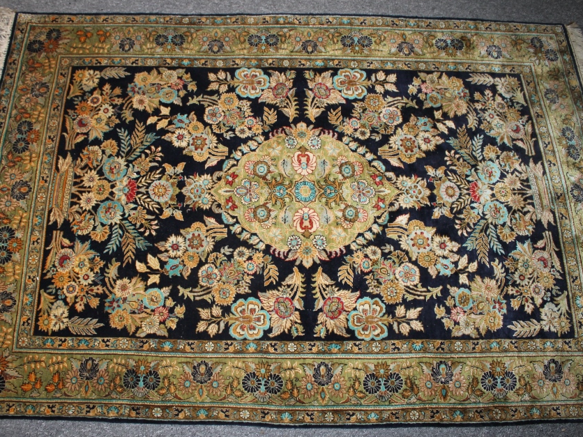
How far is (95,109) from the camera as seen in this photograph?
1338mm

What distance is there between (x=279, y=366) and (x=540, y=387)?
79 cm

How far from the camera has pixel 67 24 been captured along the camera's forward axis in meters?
1.40

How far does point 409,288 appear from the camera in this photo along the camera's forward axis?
1280 mm

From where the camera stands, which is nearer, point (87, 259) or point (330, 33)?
point (87, 259)

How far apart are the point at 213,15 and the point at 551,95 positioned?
126 cm

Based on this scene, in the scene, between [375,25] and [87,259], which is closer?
[87,259]

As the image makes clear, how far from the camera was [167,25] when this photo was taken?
4.68 feet

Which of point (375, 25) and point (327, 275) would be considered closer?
point (327, 275)

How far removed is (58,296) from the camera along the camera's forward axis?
3.89ft

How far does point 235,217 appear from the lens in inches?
50.6

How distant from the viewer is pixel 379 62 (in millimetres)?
1464

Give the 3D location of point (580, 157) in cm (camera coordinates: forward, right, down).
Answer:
(146, 100, -21)

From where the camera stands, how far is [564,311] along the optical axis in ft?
4.35

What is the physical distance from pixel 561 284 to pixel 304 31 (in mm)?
1215

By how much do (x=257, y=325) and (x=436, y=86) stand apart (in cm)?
104

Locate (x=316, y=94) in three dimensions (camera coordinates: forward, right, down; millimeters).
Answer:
(1412, 84, -434)

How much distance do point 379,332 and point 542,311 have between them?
0.53 m

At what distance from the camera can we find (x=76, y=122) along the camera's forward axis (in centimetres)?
132

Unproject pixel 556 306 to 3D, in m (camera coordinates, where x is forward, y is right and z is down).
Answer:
(1.33, 0.83, 0.28)

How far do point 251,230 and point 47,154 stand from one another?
0.72 meters
